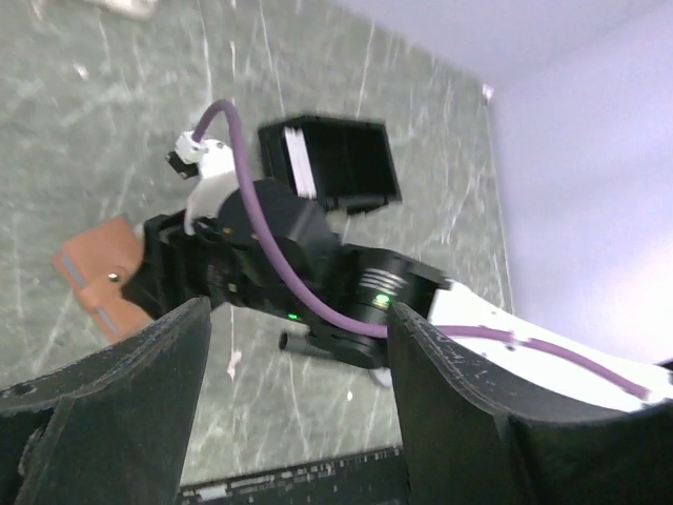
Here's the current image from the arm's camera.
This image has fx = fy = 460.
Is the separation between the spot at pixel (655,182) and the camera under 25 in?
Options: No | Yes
No
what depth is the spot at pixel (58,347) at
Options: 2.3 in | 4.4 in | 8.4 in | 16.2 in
16.2 in
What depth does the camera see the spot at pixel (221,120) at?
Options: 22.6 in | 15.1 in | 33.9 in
22.6 in
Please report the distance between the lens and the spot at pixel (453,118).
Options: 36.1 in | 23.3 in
36.1 in
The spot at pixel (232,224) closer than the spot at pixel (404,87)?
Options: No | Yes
Yes
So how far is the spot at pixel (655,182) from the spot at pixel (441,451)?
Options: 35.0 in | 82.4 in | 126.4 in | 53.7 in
35.0 in
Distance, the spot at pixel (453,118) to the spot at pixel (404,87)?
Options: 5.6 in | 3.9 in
5.6 in
